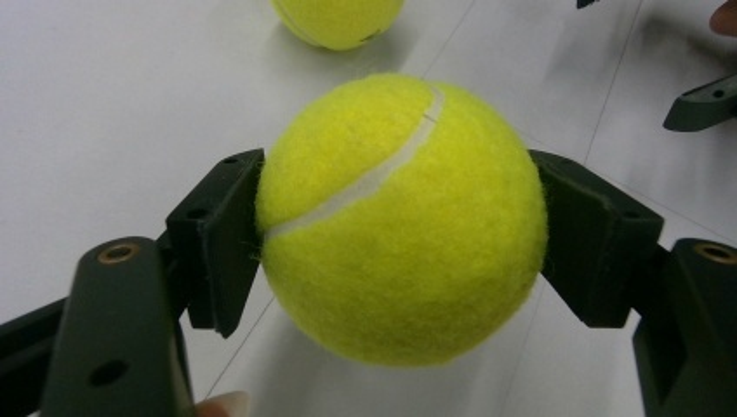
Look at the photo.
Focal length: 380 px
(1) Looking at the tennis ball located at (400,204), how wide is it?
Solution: ~6.5 cm
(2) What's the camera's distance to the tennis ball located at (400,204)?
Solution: ~7.3 cm
